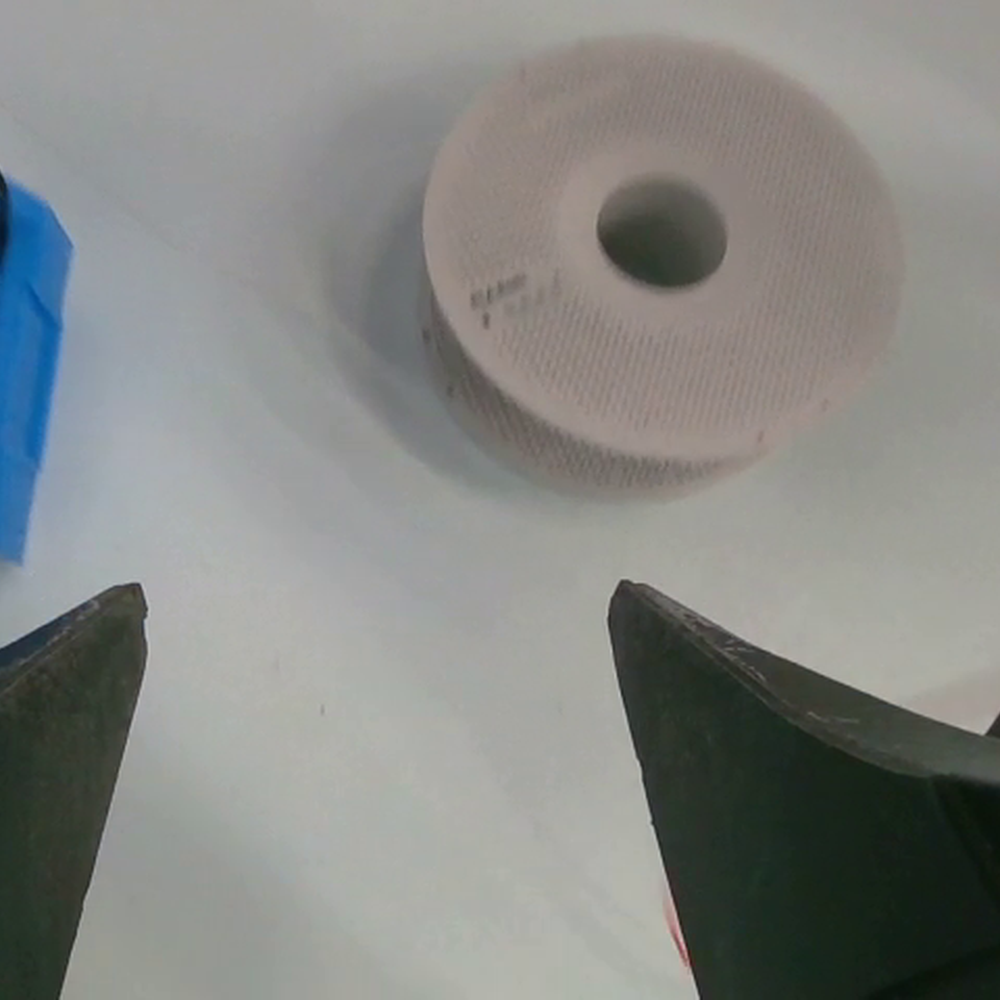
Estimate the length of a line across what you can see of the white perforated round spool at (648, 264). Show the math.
True size ≈ 19.6 cm
Edges: (428, 264), (901, 264)
Size in pixels = 901 - 428 = 473 px
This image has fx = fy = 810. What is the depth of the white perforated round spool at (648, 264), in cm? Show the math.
Depth = focal length * true size / size in pixels = 810 * 19.6 / 473 = 33.6 cm
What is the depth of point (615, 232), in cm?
35.8
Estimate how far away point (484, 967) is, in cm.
31.7
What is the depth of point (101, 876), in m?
0.325
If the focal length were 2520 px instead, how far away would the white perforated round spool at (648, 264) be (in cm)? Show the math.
Depth = focal length * true size / size in pixels = 2520 * 19.6 / 473 = 104.4 cm
